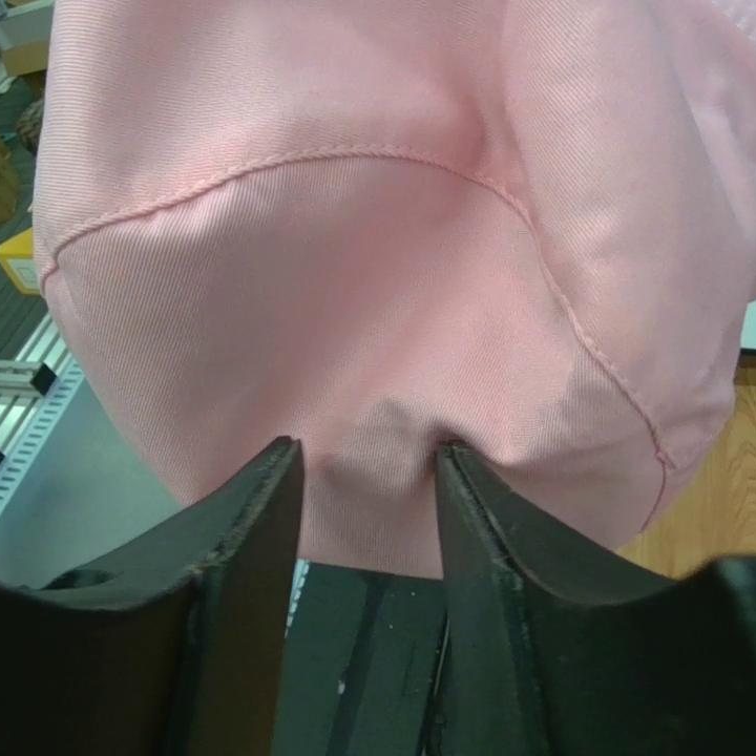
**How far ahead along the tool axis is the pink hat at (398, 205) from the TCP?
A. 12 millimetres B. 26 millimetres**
B

